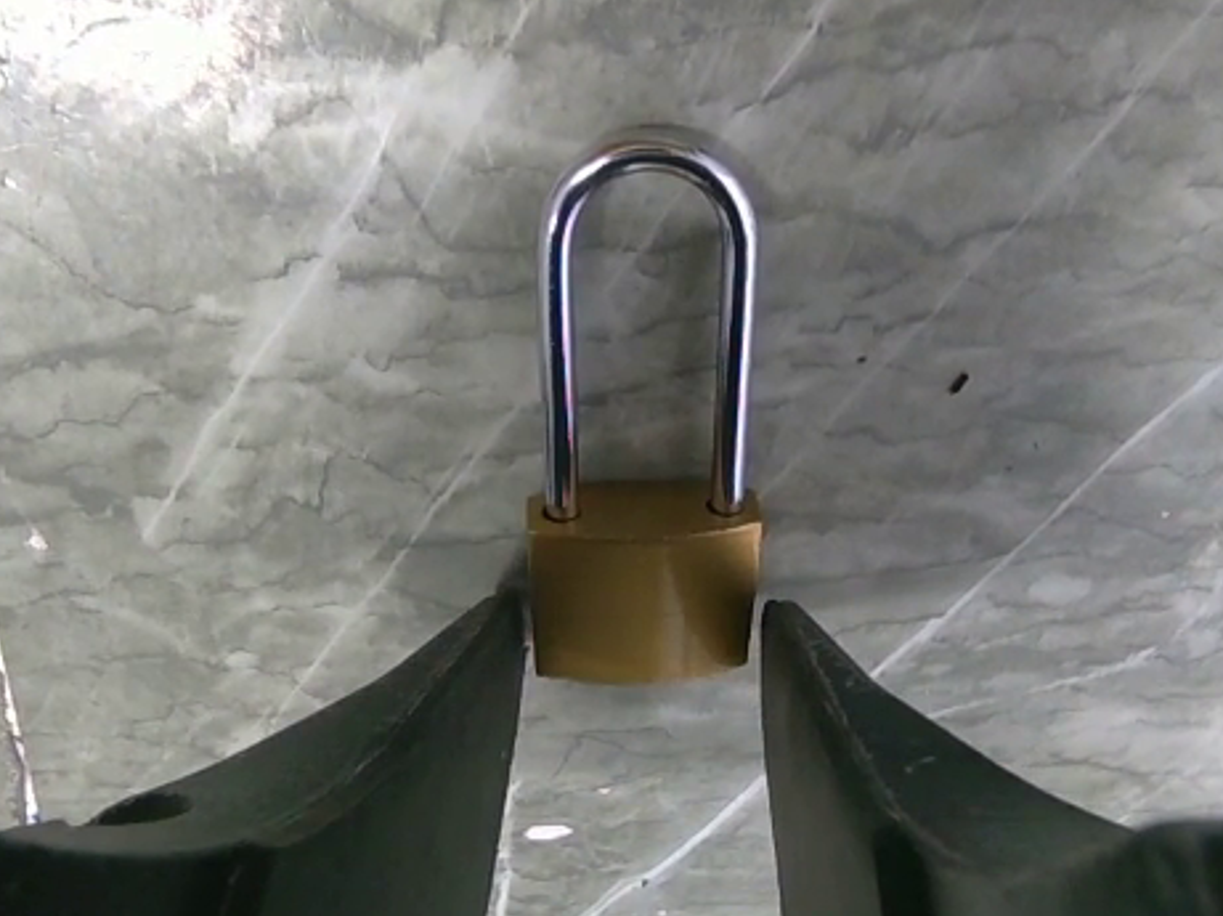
**Question:** What's the camera's distance to the brass padlock at (x=645, y=566)?
**Answer:** The brass padlock at (x=645, y=566) sits about 13.5 cm away.

**Question:** What's the distance between the brass padlock at (x=645, y=566) and the silver shackle at (x=675, y=152)?
**Answer:** Around 5.2 cm.

**Question:** the brass padlock at (x=645, y=566) how wide
**Answer:** Somewhere near 2.5 cm.

